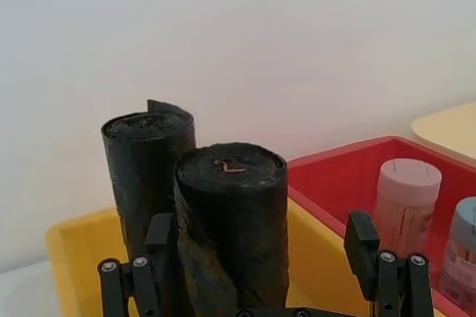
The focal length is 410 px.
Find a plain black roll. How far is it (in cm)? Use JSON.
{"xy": [230, 186], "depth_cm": 15.2}
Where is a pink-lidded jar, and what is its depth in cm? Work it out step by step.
Position in the image: (407, 182)
Opposite edges: (375, 202), (432, 211)
Span in the image = √((432 − 375)² + (211 − 202)²) = 58 px
Physical span ≈ 4.6 cm
Depth = focal length × physical span / span in the image = 410 × 4.6 / 58 = 32.5 cm
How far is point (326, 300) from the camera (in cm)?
30.0
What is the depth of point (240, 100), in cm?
41.5
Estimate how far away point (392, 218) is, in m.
0.342
